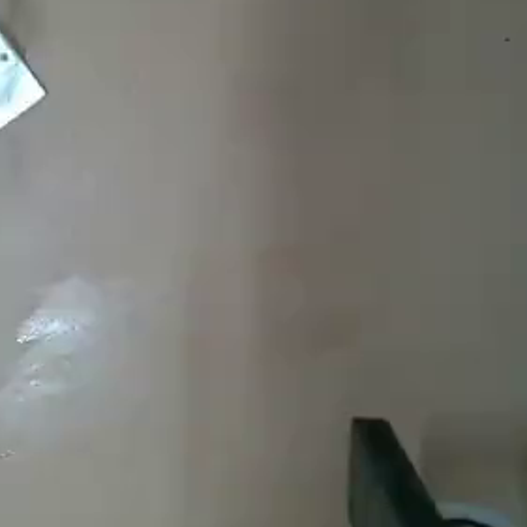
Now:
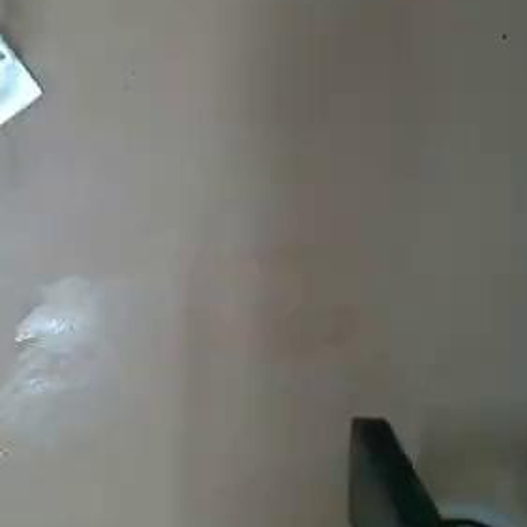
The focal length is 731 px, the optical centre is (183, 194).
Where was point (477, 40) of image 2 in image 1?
[479, 43]
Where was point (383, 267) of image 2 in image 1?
[385, 269]
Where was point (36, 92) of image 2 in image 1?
[39, 93]
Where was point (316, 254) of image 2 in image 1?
[318, 256]
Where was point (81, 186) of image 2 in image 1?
[84, 187]
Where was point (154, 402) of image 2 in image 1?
[156, 403]
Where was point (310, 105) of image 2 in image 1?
[313, 108]
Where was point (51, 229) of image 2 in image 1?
[53, 230]
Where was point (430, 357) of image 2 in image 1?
[432, 359]
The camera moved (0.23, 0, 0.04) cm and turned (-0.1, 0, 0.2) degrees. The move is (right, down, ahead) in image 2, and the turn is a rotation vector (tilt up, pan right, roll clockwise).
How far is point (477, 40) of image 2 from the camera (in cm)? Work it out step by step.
Match in image 1: (479, 43)
Lens distortion: small
Corrected for the turn = (479, 43) rotated by (0.1, 0, -0.2) degrees = (479, 41)
Disparity in x = 479 - 477 = 2 px, too small to triangulate
Depth ≈ 56.7 cm
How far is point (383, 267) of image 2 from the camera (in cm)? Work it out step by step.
Match in image 1: (385, 269)
Lens distortion: small
Corrected for the turn = (385, 269) rotated by (0.1, 0, -0.2) degrees = (385, 267)
Disparity in x = 385 - 383 = 2 px, too small to triangulate
Depth ≈ 59.8 cm
